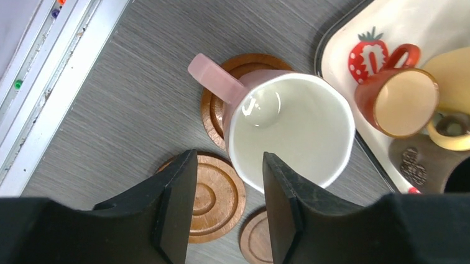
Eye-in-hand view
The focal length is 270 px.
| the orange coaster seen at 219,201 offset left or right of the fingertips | left by 12 mm |
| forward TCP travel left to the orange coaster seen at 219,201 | 44 mm |
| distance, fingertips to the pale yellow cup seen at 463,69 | 235 mm |
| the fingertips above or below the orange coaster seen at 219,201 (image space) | above |
